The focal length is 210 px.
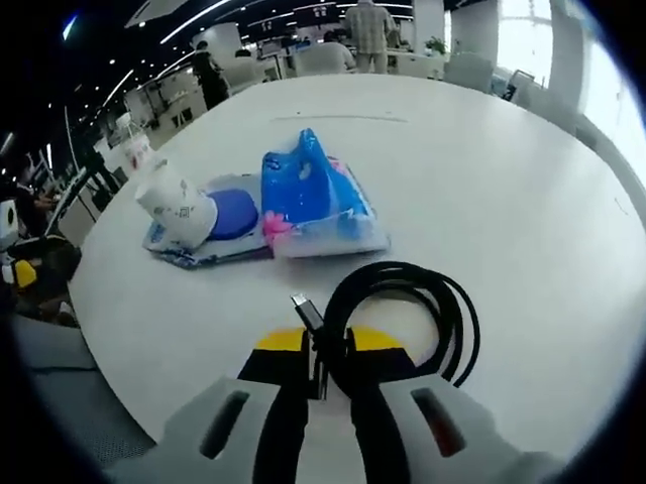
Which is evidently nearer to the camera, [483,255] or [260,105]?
[483,255]

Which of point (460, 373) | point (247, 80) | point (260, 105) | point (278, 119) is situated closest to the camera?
point (460, 373)

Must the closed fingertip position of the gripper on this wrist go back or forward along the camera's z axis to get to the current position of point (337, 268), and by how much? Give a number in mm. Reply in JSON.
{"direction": "forward", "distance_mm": 47}

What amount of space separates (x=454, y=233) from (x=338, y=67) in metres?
2.24

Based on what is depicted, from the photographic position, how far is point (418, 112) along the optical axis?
0.38 m

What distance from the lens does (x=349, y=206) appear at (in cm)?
14.5

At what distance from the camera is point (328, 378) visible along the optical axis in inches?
4.75

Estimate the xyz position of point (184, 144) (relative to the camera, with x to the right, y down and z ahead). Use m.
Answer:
(-0.396, -0.261, 0.454)

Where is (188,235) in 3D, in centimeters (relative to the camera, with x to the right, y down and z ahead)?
(-14.1, -0.3, 18.5)

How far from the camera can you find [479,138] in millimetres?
298

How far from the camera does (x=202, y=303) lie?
0.17m

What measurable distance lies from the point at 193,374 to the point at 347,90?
27.78 inches

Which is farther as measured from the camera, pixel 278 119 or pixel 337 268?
pixel 278 119

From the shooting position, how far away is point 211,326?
0.15 meters

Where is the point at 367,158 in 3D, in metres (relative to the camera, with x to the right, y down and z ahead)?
(0.055, -0.107, 0.269)

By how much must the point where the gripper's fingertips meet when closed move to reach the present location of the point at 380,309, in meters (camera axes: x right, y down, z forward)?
(0.028, -0.003, 0.021)

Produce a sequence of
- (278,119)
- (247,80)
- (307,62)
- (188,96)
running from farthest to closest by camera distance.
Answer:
(188,96) → (247,80) → (307,62) → (278,119)

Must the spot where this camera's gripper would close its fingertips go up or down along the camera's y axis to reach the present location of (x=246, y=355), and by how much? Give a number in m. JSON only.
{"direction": "down", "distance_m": 0.033}

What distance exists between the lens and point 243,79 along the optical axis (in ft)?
6.65

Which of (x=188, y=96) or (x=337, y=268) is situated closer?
(x=337, y=268)

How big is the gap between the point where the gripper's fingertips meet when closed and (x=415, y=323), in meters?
0.05

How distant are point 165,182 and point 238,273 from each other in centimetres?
11.4

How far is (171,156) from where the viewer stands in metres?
0.42

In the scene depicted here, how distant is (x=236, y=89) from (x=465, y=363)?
312.1cm

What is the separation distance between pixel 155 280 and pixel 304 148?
0.736 feet

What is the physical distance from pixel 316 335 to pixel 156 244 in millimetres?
233

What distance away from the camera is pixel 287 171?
20.1 centimetres
